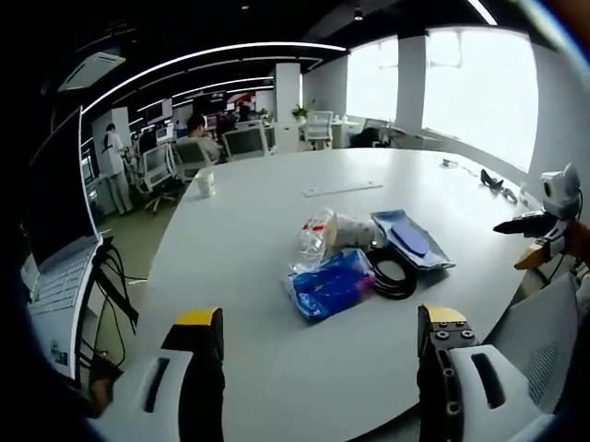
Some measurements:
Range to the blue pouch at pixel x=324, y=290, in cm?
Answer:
29.2 centimeters
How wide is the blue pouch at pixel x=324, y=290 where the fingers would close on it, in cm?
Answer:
8.1 centimeters
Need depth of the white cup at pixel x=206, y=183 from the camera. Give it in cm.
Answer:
58.3 centimeters
